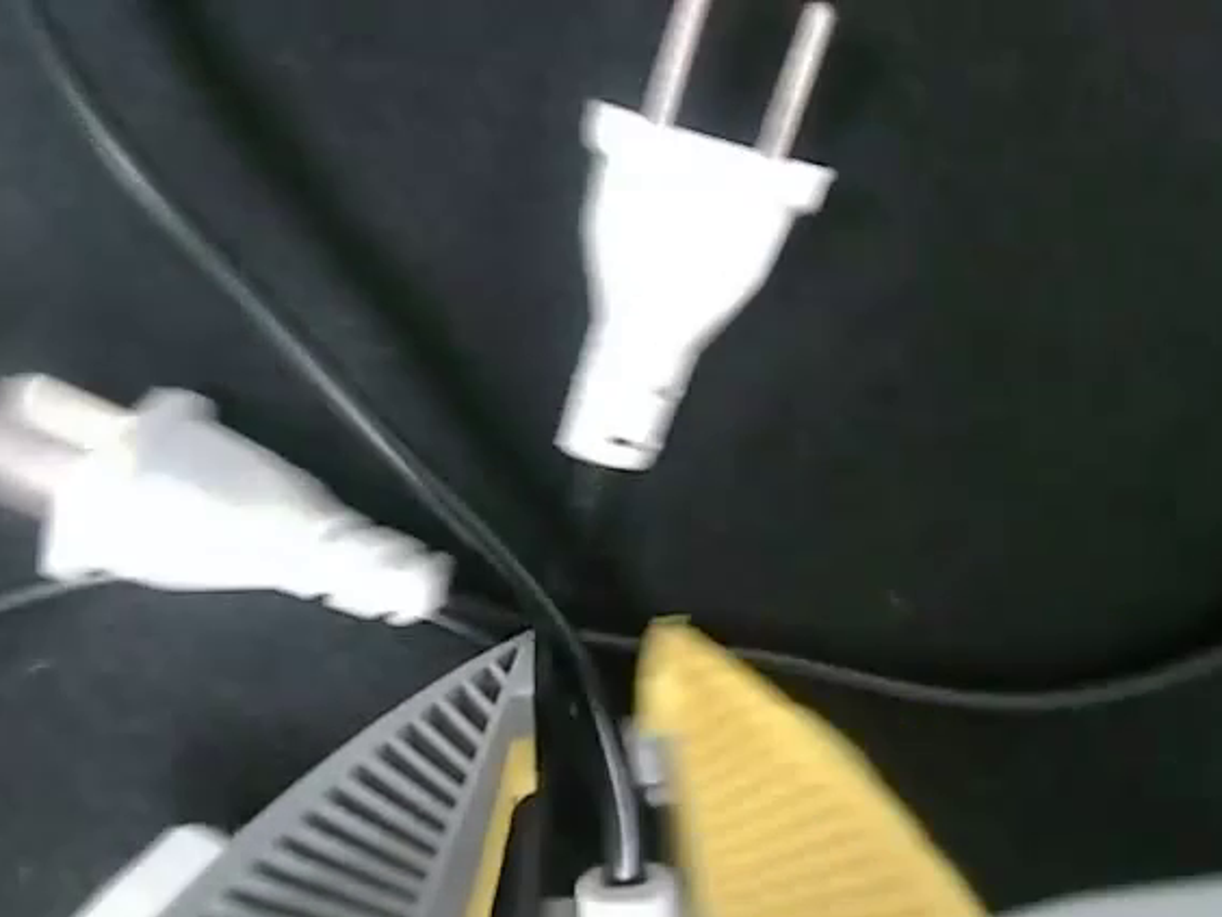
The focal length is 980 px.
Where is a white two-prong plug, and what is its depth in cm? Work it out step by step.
Pixel: (677, 220)
Endpoints: (582, 225), (785, 242)
Apparent size = sqrt((785 - 582)**2 + (242 - 225)**2) = 204 px
Physical size ~ 2.0 cm
Distance = focal length * physical size / apparent size = 980 * 2.0 / 204 = 9.6 cm
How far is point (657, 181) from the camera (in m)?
0.10
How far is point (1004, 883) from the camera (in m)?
0.12
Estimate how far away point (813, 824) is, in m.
0.09
